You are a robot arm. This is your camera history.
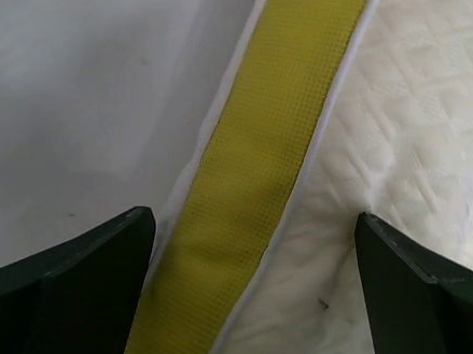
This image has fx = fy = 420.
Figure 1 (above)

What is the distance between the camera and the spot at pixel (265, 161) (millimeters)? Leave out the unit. 128
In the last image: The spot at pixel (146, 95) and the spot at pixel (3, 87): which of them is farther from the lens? spot at pixel (146, 95)
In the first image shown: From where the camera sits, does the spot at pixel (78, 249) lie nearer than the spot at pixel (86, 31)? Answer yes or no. Yes
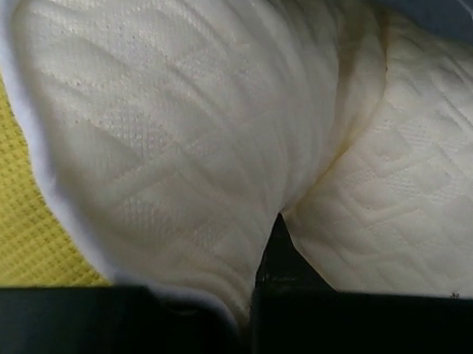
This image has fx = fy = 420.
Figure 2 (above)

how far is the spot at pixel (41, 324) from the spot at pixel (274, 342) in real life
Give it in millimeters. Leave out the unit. 17
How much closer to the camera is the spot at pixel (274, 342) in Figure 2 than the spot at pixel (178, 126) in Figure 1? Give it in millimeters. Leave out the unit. 149
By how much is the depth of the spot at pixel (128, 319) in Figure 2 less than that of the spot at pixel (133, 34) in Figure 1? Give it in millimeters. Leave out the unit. 120
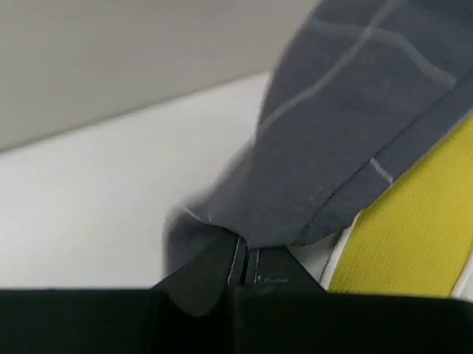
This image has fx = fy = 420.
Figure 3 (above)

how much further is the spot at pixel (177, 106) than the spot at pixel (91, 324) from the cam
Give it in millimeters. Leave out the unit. 713
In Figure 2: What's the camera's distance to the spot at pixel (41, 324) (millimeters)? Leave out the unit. 32
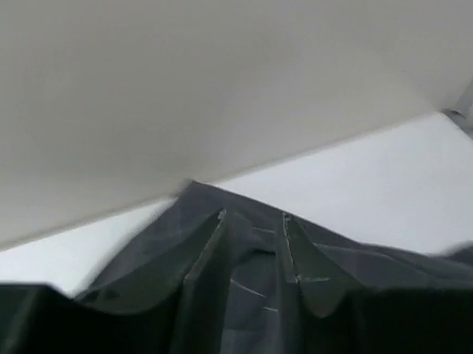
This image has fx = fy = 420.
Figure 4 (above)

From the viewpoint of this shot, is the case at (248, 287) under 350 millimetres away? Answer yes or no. No
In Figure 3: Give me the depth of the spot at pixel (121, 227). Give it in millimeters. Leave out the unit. 643
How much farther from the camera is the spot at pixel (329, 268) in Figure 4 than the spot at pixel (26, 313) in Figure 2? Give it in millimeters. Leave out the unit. 60
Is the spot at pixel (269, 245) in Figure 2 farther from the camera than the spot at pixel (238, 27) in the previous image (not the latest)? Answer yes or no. No
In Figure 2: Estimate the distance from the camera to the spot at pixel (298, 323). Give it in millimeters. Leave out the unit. 30
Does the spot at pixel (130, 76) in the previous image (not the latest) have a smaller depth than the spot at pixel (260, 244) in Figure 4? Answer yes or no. No
